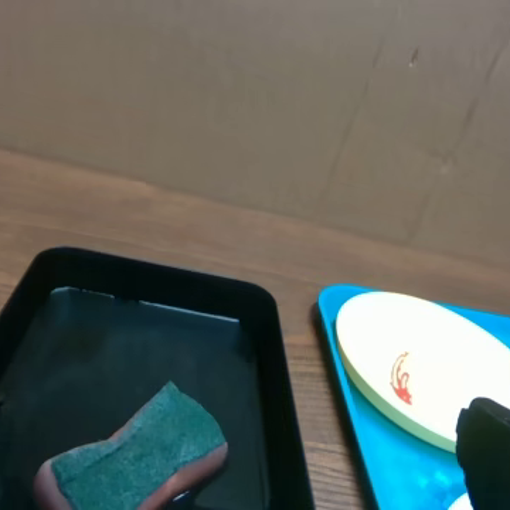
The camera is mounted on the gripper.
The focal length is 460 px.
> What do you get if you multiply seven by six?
Forty-two
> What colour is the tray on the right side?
The tray on the right is bright blue.
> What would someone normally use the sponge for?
It is normally used for scrubbing and cleaning things such as dishes.
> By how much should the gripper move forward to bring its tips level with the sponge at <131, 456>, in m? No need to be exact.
0.10 m.
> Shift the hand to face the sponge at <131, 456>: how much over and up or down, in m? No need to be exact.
Left: 0.05 m and down: 0.12 m.
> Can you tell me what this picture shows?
A sponge sits in a black tray on a wooden surface, next to a blue tray holding a white oval dish with a red design on it.
